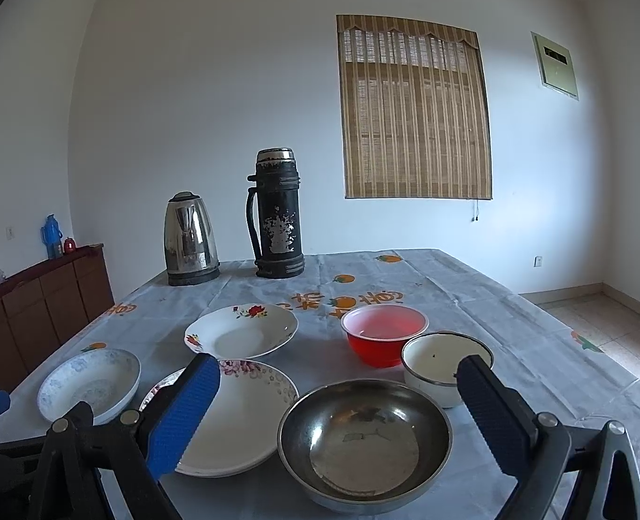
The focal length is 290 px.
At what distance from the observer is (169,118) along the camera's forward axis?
182.9 centimetres

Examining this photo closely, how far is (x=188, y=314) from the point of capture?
540 millimetres

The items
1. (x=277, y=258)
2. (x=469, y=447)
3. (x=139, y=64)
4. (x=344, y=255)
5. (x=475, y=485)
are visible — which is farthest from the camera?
(x=139, y=64)

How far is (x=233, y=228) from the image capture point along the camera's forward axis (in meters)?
2.039

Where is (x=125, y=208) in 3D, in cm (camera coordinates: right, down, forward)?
(-164.0, -45.0, 199.2)

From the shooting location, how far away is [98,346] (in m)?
0.398

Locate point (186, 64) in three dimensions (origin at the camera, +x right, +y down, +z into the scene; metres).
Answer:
(-1.084, -1.560, 1.726)

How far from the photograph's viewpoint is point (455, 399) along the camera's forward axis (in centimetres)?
24.3

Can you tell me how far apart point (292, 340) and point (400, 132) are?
190.8 centimetres

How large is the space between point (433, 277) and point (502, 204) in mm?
1837

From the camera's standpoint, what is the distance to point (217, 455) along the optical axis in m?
0.213

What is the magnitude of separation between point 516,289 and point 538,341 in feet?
7.508

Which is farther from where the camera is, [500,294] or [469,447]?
[500,294]

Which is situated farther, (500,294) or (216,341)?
(500,294)

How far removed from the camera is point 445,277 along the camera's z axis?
67.4 cm

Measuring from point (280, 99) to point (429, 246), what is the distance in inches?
60.65

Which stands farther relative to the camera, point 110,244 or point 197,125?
point 110,244

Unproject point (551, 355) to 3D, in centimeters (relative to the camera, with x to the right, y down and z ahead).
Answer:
(33.5, 13.7, 30.1)

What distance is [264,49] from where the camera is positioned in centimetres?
171.6

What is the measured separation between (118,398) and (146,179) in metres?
2.178

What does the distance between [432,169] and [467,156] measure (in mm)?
324

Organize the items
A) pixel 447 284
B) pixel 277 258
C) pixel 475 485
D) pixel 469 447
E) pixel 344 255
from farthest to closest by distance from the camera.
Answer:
1. pixel 344 255
2. pixel 277 258
3. pixel 447 284
4. pixel 469 447
5. pixel 475 485

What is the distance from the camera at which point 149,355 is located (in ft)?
1.263
